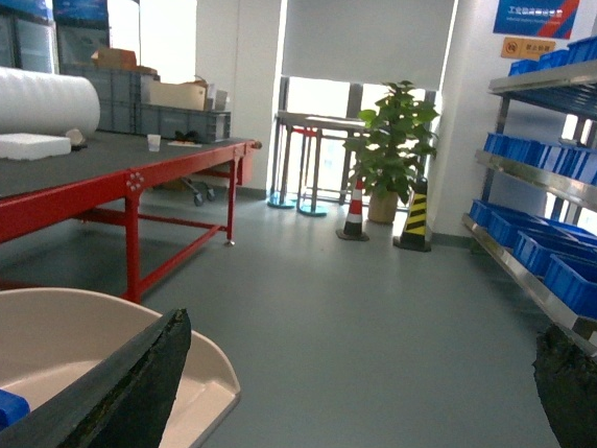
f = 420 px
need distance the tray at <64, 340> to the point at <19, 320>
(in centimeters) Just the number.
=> 3.1
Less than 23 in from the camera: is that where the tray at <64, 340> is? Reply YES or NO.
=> YES.
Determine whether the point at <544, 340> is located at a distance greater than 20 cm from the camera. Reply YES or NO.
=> NO.
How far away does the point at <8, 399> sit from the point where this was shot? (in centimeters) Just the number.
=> 21.0
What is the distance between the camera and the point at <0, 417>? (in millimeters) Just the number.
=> 203
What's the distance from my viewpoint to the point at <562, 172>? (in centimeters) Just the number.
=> 220.0
